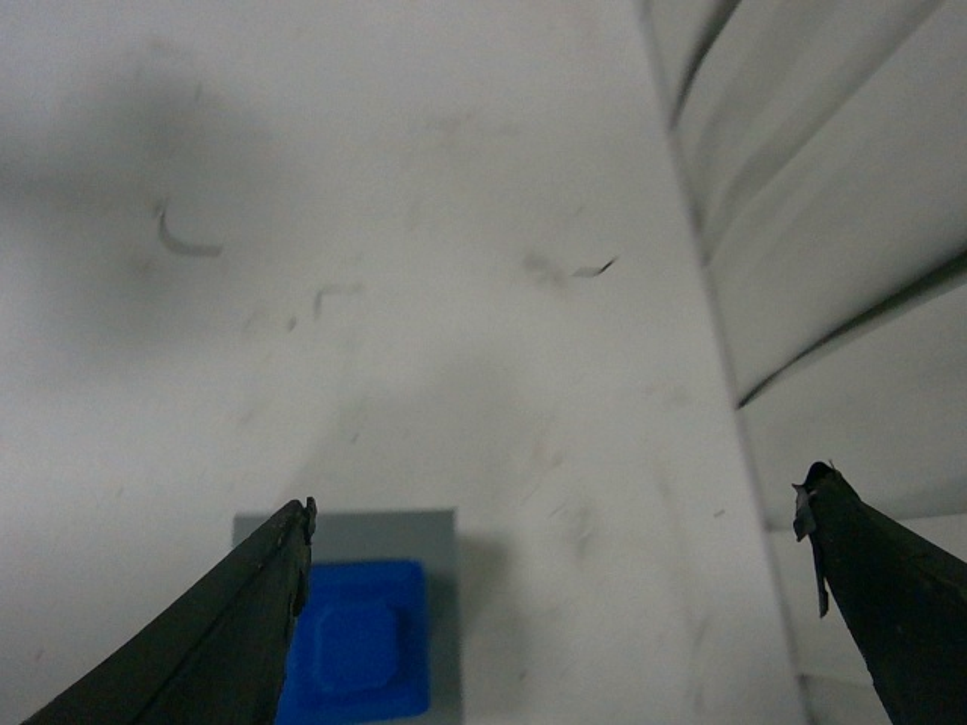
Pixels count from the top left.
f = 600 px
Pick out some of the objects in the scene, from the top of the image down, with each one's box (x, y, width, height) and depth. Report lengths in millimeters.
white curtain: [647, 0, 320, 723]; 306 mm
blue plastic block: [275, 560, 154, 165]; 152 mm

